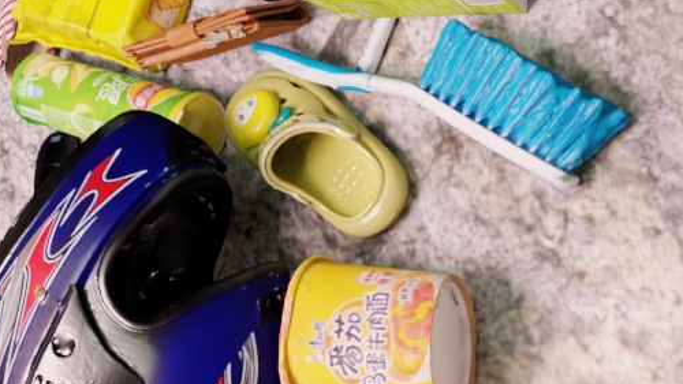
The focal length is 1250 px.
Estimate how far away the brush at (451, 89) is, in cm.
97.4
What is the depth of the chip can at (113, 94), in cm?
114.2
